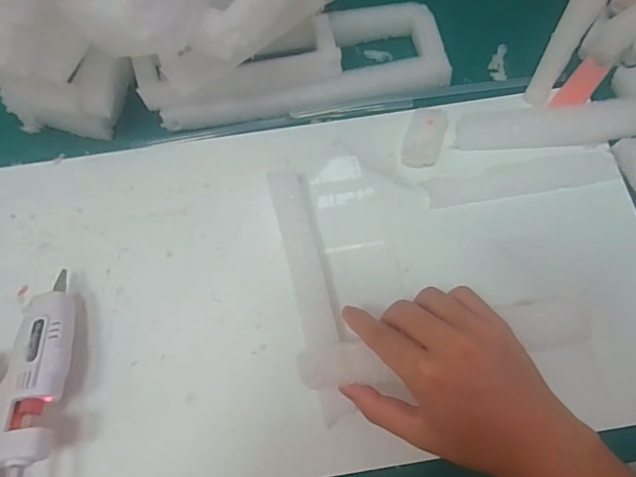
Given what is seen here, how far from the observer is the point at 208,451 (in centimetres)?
34.8

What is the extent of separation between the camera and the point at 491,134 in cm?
42.3

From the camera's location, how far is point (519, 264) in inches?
14.89

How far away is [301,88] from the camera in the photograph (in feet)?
1.477

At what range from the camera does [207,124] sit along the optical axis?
1.540 ft

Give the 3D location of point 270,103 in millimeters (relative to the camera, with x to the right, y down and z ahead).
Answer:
(-44, -128, 458)

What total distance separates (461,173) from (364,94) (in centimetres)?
12.1

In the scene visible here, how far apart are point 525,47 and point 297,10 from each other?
237 millimetres

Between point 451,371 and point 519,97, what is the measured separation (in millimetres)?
293

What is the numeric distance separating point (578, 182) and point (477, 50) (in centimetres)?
16.9

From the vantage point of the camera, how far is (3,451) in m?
0.311

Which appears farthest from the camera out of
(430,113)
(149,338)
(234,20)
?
(430,113)

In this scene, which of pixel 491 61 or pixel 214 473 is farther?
pixel 491 61

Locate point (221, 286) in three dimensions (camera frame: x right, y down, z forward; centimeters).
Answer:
(-7.7, 4.0, 39.4)

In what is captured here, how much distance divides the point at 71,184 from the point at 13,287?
0.100 metres

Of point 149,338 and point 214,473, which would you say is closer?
point 214,473

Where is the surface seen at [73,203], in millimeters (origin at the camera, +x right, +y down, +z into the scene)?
(-215, -30, 440)

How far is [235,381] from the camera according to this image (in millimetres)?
362

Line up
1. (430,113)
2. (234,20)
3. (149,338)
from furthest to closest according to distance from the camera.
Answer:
(430,113) → (149,338) → (234,20)

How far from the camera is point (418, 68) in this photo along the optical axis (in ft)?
1.471

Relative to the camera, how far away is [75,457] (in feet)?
1.165

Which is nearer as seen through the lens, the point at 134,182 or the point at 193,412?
the point at 193,412

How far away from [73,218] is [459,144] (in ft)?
1.142
